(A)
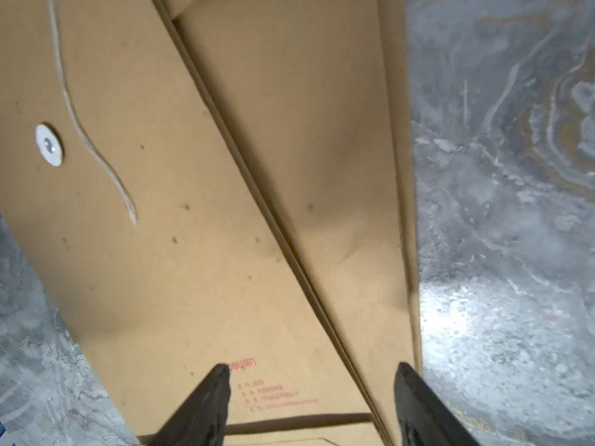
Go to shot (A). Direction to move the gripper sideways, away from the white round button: right.
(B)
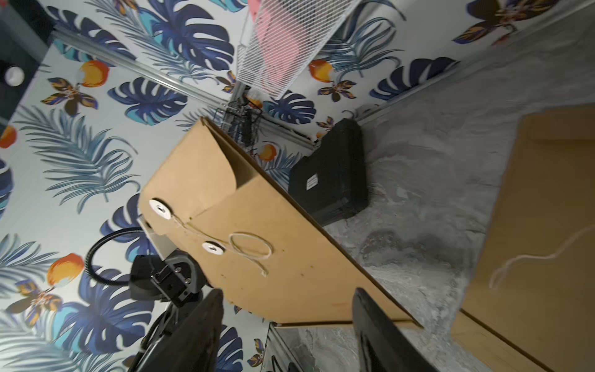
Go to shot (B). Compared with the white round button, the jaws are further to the right in the image.
